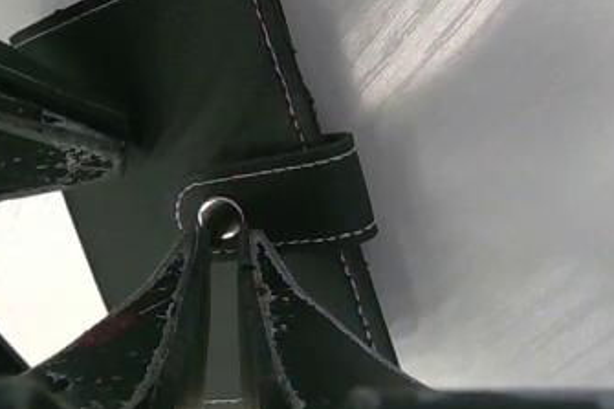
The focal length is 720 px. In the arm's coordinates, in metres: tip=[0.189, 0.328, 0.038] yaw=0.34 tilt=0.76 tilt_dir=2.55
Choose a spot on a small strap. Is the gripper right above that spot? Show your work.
Small strap: pixel (305, 197)
Where the gripper would land: (232, 238)
Error right in the image ≈ 0.014 m
Error up in the image ≈ 0.011 m
Image right, in the arm's axes = (cos(yaw), sin(yaw)) = (cos(0.34), sin(0.34)) = (0.943, 0.333)
Image up, in the arm's axes = (-sin(yaw), cos(yaw)) = (-0.333, 0.943)
Move = error right × image right + error up × image up = 0.014 × (0.943, 0.333) + 0.011 × (-0.333, 0.943) = (0.010, 0.015) m
Goal = tip + move = (0.189, 0.328) + (0.010, 0.015) = (0.199, 0.343) m
Length of the move = √(0.010² + 0.015²) = 0.018 m
Lined up (within 0.02 m)? 0.018 < 0.02, so yes
